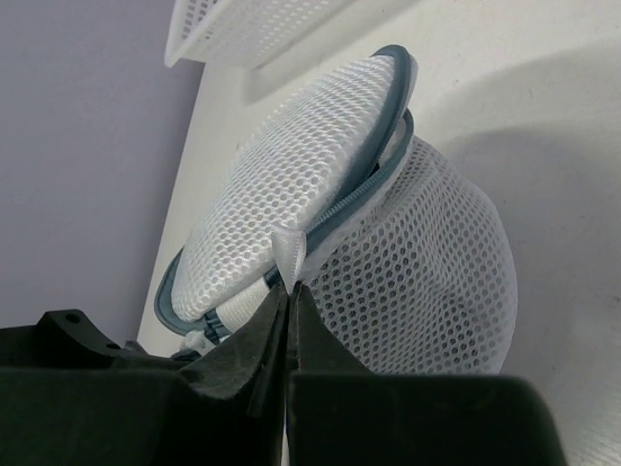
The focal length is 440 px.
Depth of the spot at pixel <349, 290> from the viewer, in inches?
5.9
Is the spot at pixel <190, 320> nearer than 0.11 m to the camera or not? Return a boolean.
False
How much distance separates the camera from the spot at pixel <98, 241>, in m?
0.710
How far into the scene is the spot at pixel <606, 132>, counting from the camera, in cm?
21.0
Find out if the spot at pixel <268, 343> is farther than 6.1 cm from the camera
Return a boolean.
True
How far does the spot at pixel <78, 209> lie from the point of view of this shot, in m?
0.692
